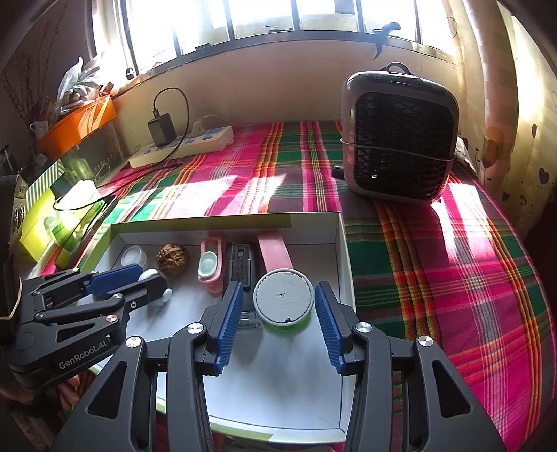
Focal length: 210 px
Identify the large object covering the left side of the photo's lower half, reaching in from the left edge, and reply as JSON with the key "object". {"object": "black robotic arm or gripper"}
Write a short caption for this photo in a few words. Robot gripper over a box of items
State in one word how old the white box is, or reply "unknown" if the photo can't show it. Unknown
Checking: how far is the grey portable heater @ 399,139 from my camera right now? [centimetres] The camera is 15.2 cm from the grey portable heater @ 399,139.
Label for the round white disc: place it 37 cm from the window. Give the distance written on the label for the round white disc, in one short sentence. The label says 37 cm.
